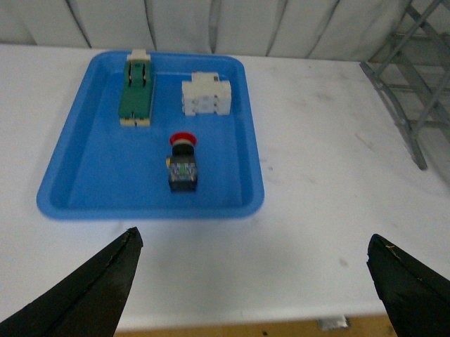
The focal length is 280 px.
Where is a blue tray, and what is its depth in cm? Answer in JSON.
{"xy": [107, 172], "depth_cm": 37.6}
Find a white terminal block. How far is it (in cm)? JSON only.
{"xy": [207, 95], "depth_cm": 42.8}
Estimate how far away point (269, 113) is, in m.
0.480
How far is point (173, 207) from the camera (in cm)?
35.5
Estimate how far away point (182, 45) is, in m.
0.542
